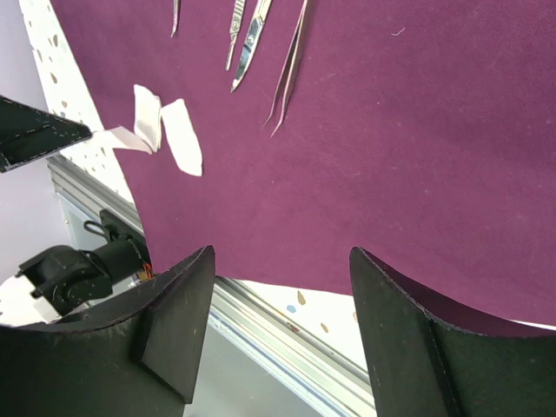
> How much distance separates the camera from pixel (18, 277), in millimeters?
Approximately 436 millimeters.
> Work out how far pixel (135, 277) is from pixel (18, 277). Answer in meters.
0.182 meters or so.
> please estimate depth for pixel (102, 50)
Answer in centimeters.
The camera is 40.0 centimeters from pixel (102, 50).
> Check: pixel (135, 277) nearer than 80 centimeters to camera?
Yes
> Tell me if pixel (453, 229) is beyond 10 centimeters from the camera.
Yes
